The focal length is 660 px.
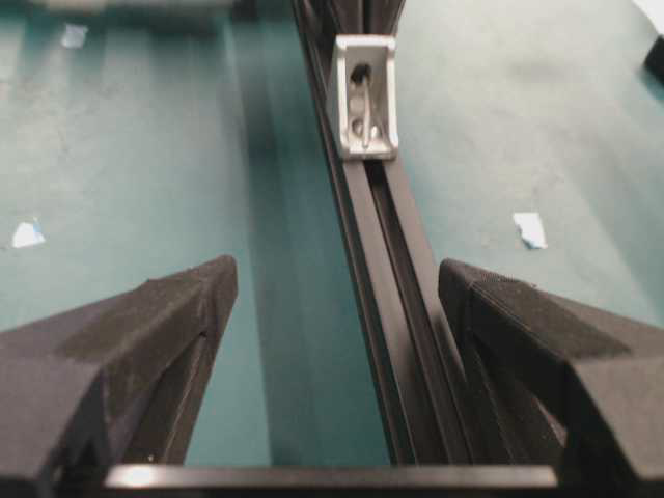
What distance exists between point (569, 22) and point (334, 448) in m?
0.295

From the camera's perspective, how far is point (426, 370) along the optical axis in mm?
162

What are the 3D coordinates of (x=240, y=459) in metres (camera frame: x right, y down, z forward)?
(-0.022, 0.057, 0.176)

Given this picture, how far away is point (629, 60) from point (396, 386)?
275 mm

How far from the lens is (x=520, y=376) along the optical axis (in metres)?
0.110

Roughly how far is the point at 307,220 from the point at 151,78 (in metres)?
0.106

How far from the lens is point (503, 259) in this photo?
0.239 m

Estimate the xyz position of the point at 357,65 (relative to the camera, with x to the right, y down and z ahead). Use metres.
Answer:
(0.012, -0.058, 0.212)

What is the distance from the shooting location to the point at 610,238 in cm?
25.3

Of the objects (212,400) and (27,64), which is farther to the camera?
(27,64)

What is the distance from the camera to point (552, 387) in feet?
0.314

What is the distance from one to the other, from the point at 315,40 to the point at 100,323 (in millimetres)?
176

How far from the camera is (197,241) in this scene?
0.743 feet

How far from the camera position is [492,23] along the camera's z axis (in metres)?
0.359

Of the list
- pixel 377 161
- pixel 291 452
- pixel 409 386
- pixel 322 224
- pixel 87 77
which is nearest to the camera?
pixel 409 386

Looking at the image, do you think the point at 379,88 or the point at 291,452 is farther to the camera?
the point at 379,88

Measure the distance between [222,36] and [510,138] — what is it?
14.4 cm

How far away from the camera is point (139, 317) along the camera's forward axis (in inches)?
4.43

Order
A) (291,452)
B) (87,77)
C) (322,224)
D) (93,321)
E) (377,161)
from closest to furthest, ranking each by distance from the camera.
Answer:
(93,321)
(291,452)
(377,161)
(322,224)
(87,77)

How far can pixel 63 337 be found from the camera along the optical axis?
4.21 inches

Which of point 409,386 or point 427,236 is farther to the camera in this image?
point 427,236

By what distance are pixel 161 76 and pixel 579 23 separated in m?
0.236

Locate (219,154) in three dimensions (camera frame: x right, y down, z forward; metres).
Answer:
(-0.040, -0.035, 0.259)
